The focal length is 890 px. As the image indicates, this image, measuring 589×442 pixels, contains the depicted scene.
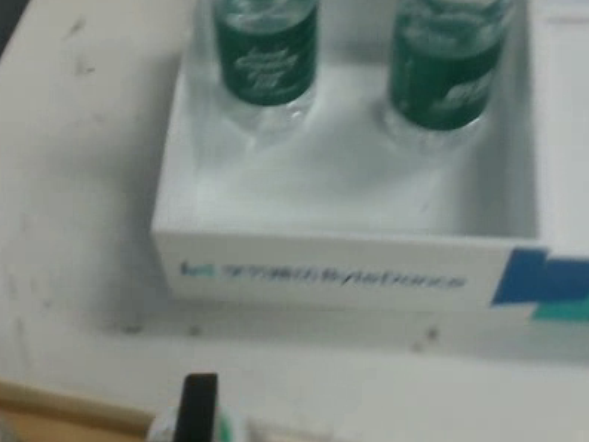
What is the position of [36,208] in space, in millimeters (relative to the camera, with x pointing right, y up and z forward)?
(-160, 8, 552)

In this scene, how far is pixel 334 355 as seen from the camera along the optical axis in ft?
1.632

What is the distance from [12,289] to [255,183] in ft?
0.521

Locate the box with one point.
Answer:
(321, 273)

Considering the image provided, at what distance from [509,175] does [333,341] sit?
0.461ft

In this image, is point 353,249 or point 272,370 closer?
point 353,249

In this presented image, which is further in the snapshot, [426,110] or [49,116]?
[49,116]

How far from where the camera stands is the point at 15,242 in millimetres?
541

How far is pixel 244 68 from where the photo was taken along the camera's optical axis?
1.688 ft

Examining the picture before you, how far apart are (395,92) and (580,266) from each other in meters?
0.146

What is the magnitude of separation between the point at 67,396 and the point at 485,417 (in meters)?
0.222

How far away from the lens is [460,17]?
0.459m

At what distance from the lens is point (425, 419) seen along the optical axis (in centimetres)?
47.8

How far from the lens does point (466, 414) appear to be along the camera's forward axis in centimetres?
47.9

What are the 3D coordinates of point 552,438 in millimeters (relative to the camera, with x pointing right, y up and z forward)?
(134, -113, 471)

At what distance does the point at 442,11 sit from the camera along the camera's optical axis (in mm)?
457

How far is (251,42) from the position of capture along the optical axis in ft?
1.623
